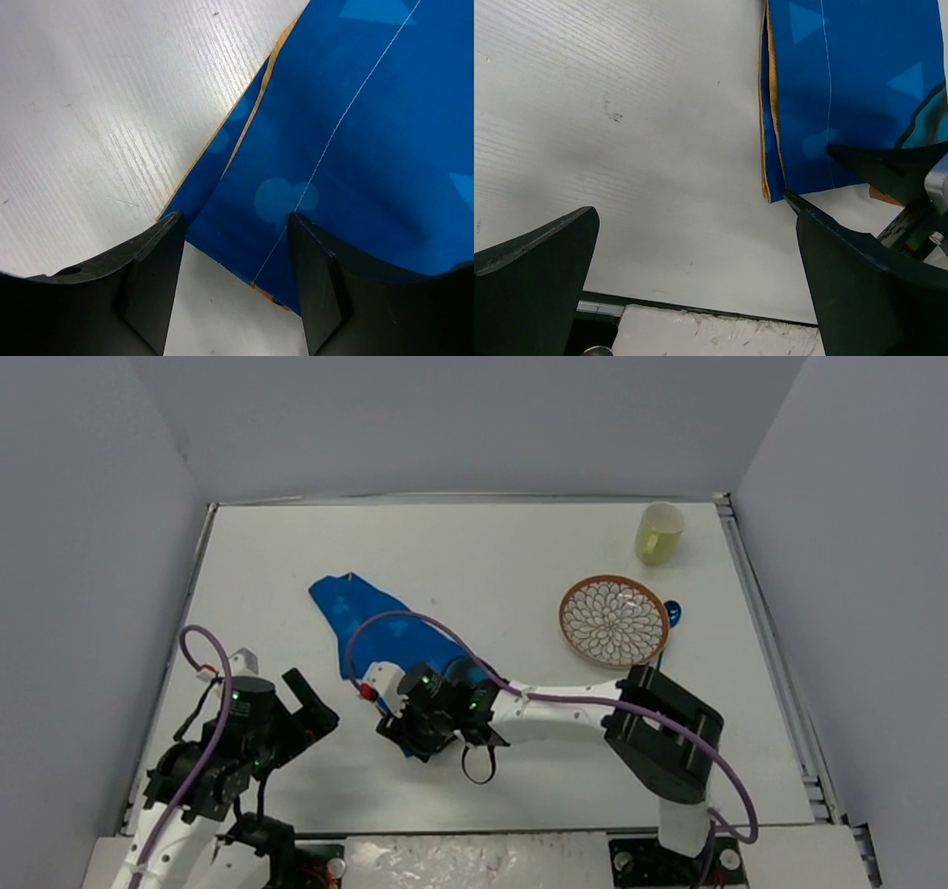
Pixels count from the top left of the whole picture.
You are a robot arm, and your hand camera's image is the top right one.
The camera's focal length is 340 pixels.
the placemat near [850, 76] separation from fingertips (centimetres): 20.2
